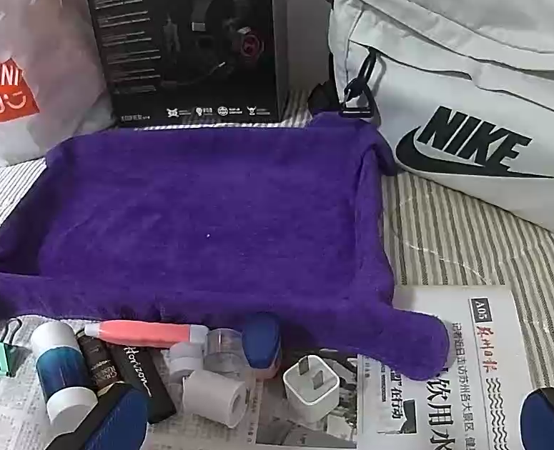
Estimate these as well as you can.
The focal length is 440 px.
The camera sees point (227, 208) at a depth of 15 inches.
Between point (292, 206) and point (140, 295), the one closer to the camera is point (140, 295).
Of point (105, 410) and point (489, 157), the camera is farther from point (489, 157).
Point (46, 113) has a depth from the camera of 18 inches.
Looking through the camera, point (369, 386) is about 10 inches away.
